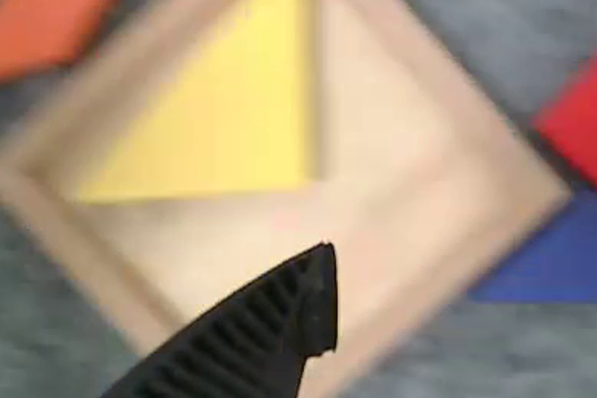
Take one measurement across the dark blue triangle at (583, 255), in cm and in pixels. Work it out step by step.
Physical size ≈ 3.3 cm
Edge pixels: (583, 301), (584, 191)
Apparent size = √((584 − 583)² + (301 − 191)²) = 110 px
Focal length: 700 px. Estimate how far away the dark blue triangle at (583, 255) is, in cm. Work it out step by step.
Distance = focal length × physical size ÷ apparent size = 700 × 3.3 ÷ 110 = 21.0 cm
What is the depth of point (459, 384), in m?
0.221
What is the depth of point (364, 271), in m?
0.220
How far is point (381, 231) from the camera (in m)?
0.219
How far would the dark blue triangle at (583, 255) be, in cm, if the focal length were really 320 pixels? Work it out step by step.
Distance = focal length × physical size ÷ apparent size = 320 × 3.3 ÷ 110 = 9.6 cm
